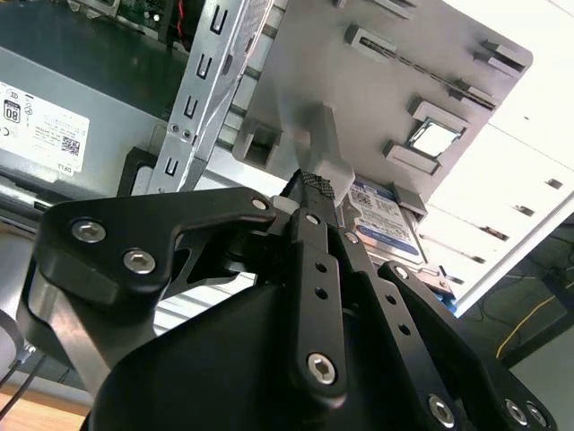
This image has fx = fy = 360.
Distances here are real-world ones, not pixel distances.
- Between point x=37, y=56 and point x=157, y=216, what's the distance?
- about 0.174 m
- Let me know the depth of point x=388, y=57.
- about 0.300 m
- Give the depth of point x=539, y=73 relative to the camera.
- about 0.326 m
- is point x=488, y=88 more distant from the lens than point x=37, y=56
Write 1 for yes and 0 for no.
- 1
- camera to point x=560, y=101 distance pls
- about 0.339 m
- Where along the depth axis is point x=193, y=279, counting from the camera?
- about 0.105 m
